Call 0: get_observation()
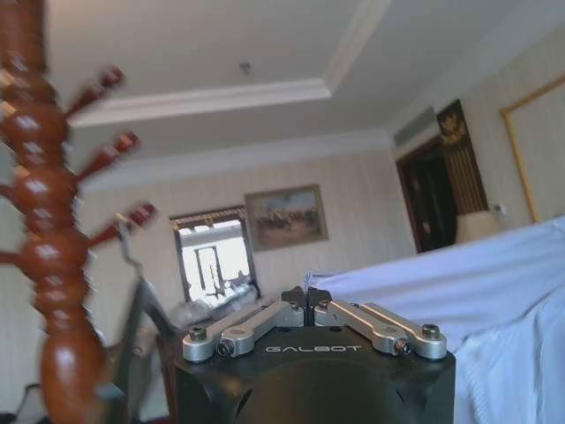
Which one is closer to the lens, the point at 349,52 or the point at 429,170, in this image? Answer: point at 349,52
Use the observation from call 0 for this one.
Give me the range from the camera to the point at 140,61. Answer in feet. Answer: 7.1
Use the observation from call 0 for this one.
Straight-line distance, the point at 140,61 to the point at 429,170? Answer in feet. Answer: 10.1
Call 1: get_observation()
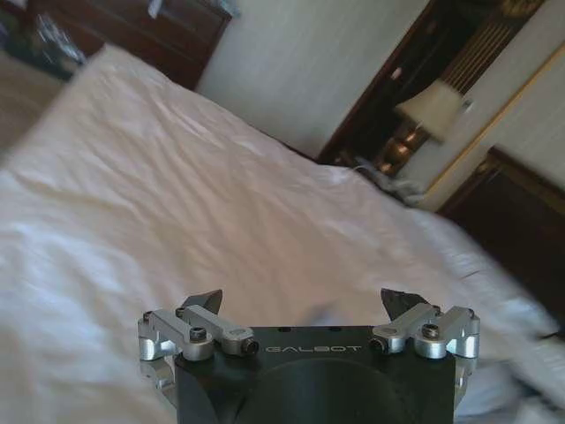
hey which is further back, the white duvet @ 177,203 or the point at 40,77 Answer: point at 40,77
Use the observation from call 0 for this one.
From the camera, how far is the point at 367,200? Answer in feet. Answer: 12.8
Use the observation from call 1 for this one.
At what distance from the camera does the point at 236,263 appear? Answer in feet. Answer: 2.2
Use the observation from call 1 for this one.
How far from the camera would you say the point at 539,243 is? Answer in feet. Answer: 5.9
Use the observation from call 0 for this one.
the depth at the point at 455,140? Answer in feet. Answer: 9.7
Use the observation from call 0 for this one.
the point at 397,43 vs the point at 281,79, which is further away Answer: point at 281,79
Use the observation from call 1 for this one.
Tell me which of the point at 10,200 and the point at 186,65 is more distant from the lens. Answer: point at 186,65
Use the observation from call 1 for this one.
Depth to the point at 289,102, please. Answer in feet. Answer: 11.7
